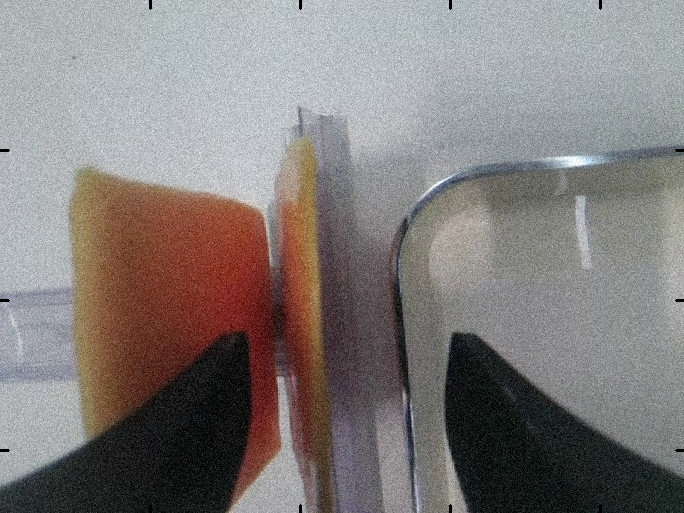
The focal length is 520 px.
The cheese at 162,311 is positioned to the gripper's left.
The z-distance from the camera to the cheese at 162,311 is 110 mm.
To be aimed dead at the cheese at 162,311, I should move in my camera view up.
